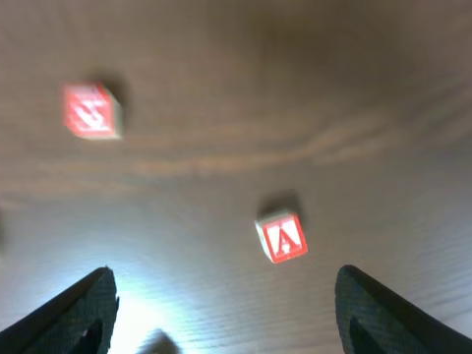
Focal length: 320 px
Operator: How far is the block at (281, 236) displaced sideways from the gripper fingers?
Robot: 46 millimeters right
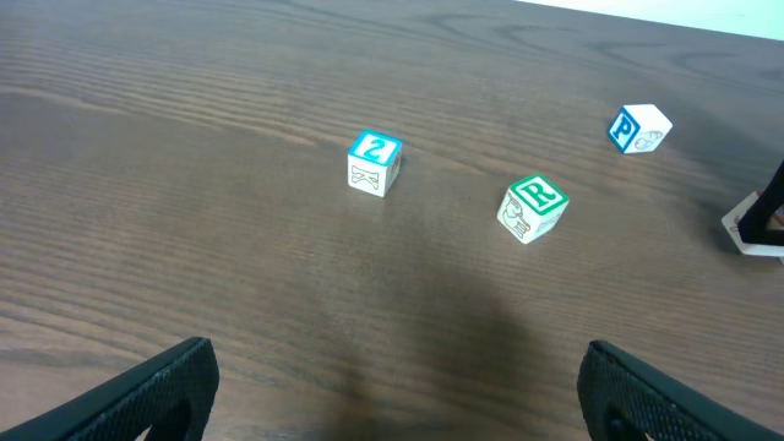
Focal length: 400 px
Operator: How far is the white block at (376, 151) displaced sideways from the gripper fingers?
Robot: 12 millimeters left
